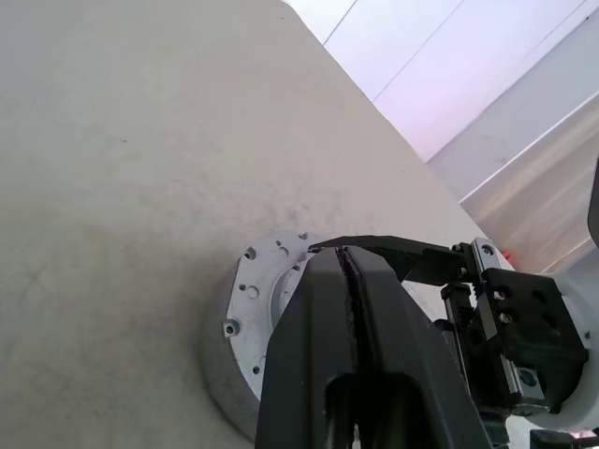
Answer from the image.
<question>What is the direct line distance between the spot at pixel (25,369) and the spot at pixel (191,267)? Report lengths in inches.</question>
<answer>~3.1 inches</answer>
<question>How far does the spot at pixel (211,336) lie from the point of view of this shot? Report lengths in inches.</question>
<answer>~5.9 inches</answer>
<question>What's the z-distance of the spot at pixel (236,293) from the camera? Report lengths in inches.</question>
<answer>~6.0 inches</answer>
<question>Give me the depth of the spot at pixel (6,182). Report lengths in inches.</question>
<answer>~5.9 inches</answer>
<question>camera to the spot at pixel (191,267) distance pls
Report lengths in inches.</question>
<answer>~7.2 inches</answer>
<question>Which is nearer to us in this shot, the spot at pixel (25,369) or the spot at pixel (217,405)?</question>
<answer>the spot at pixel (25,369)</answer>
